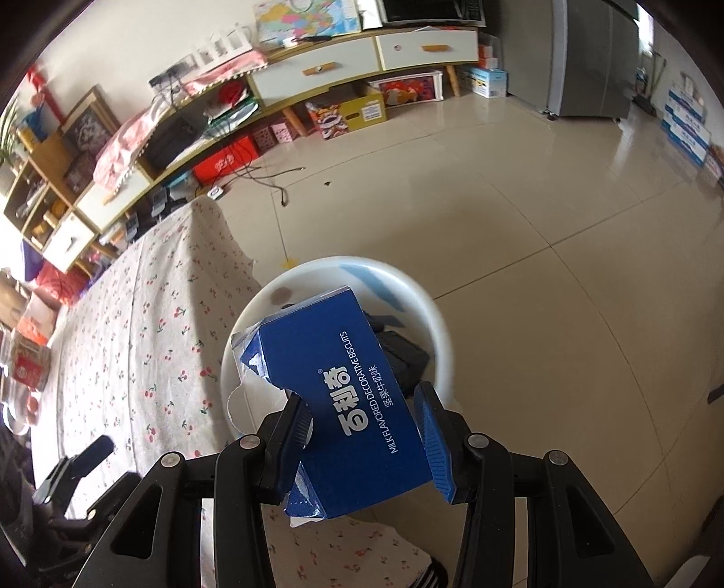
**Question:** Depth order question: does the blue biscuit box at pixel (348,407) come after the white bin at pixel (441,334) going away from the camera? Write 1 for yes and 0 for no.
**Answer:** 0

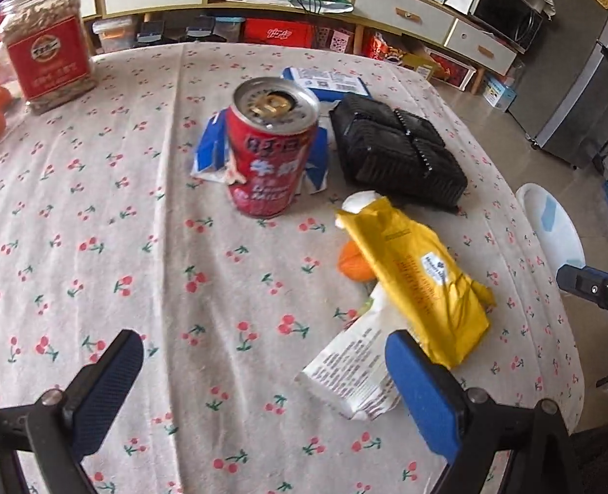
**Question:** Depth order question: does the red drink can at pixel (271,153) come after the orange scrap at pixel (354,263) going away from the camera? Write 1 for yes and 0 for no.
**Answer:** 0

